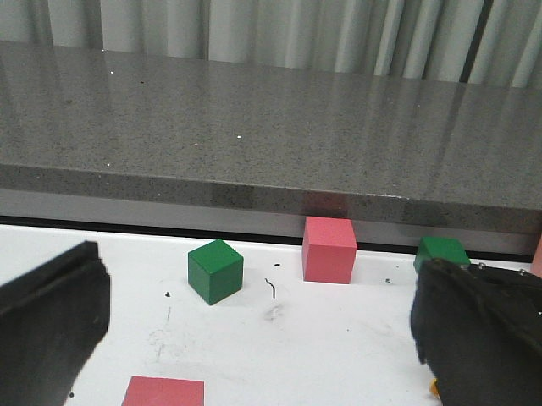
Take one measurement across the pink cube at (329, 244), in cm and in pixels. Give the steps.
True span ≈ 8.2 cm
Edges: (327, 282), (331, 218)
Span in the image = √((331 - 327)² + (282 - 218)²) = 64 px
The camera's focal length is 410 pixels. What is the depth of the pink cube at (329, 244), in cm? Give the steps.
Distance = focal length · true span / span in the image = 410 · 8.2 / 64 = 52.5 cm
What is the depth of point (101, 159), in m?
0.57
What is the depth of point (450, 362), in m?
0.08
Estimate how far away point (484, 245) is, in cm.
58.6
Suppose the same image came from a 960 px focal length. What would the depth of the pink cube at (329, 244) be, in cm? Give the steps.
Distance = focal length · true span / span in the image = 960 · 8.2 / 64 = 123.0 cm
